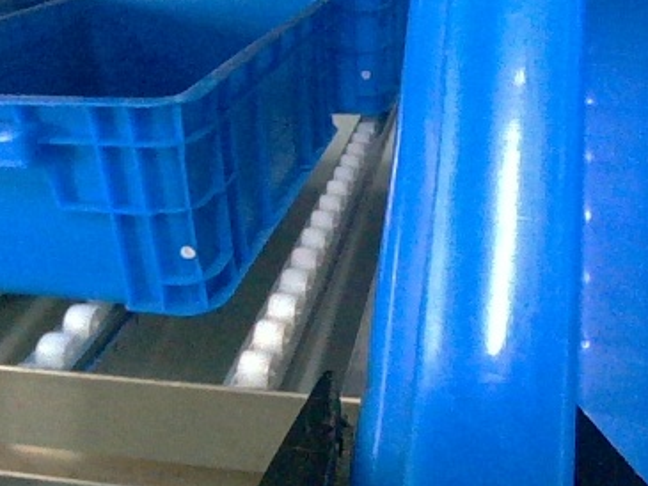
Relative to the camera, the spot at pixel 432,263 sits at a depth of 7.5 centimeters.
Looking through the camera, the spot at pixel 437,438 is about 6.8 centimeters away.
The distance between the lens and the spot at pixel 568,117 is 7.7 centimeters.
